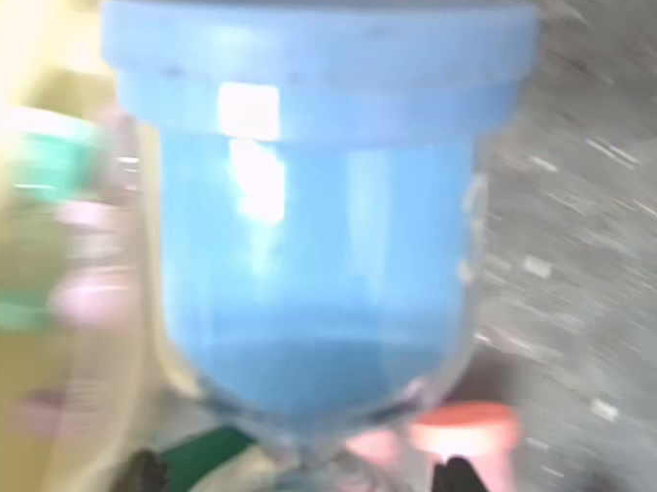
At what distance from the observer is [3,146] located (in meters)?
0.289

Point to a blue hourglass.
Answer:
(319,186)

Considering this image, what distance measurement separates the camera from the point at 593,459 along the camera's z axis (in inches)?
12.45

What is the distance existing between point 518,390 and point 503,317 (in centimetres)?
3.1

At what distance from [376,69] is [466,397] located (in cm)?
28.4

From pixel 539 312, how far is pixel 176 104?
284mm

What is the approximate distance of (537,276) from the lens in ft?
1.059

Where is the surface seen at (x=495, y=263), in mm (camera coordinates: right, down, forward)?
(81, 5, 326)

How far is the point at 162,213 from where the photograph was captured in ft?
0.258

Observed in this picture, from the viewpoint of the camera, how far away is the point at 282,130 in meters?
0.063

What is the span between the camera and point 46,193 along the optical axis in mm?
302

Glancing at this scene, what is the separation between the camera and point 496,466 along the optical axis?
300mm

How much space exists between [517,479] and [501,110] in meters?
0.282

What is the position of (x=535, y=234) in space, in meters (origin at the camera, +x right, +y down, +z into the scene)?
(0.100, -0.008, 0.324)

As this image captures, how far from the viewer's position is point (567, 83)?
0.323 metres
